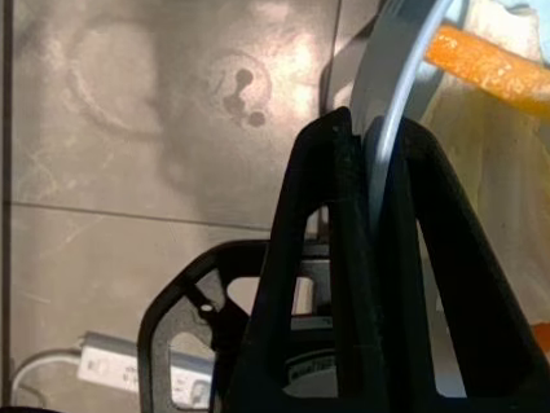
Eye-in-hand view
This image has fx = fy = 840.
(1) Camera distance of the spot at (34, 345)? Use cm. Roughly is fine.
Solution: 115
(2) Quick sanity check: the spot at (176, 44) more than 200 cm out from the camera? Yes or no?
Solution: No
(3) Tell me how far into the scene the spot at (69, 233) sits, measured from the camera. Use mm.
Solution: 1079
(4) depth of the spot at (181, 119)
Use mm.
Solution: 1015
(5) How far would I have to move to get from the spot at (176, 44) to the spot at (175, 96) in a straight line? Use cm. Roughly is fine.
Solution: 6
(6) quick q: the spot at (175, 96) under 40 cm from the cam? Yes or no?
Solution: No
